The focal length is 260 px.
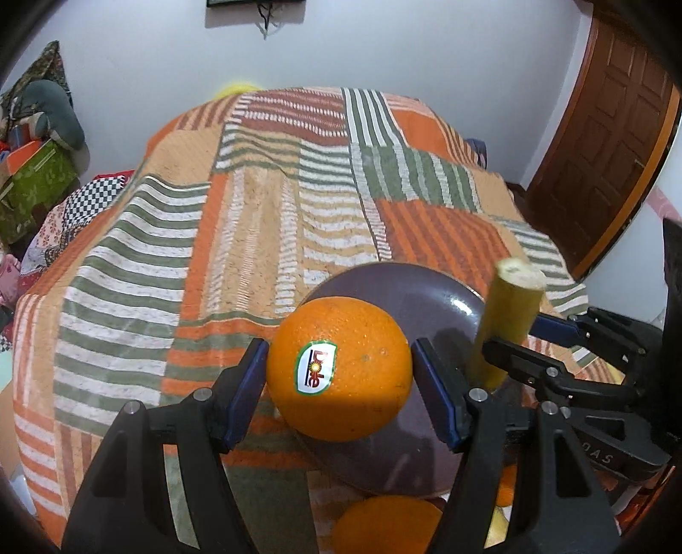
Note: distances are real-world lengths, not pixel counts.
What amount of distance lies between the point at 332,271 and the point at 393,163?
0.235 m

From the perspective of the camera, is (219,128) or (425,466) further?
(219,128)

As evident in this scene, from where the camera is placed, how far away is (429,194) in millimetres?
355

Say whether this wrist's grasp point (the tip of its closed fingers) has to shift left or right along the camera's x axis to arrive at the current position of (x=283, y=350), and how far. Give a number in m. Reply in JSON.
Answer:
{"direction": "left", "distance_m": 0.022}

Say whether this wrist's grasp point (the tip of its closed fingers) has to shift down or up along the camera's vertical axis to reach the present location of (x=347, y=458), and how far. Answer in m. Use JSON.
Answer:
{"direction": "down", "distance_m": 0.077}

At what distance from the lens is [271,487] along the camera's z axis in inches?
4.54

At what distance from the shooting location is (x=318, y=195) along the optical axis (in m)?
0.302

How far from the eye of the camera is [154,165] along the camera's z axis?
0.251 metres

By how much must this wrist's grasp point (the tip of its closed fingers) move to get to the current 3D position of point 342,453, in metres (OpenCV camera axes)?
(0.000, 0.075, 0.003)

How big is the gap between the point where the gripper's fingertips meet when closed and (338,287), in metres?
0.083

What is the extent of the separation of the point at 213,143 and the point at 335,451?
1.238 feet

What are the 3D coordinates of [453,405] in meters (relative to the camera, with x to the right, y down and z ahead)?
(0.034, 0.040, 0.068)

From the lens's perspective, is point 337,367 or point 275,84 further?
point 275,84

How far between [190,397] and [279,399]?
0.117 feet

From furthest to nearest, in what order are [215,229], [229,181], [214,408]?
[229,181], [215,229], [214,408]

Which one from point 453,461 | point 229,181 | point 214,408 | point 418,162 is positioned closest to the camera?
point 214,408

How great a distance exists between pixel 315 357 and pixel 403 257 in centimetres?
18.9

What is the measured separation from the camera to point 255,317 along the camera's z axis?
0.191 metres

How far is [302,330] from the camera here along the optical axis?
0.097 meters

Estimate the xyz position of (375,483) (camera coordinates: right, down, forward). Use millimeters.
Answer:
(21, 126, 120)

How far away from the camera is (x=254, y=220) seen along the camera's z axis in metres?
0.253

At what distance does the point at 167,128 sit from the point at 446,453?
0.575 m

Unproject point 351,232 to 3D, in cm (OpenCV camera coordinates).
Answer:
(1.0, -4.4, 26.7)

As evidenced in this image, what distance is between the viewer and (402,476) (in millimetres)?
126

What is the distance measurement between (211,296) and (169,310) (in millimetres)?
43

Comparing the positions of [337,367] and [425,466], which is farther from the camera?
[425,466]

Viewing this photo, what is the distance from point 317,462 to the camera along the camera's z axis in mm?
126
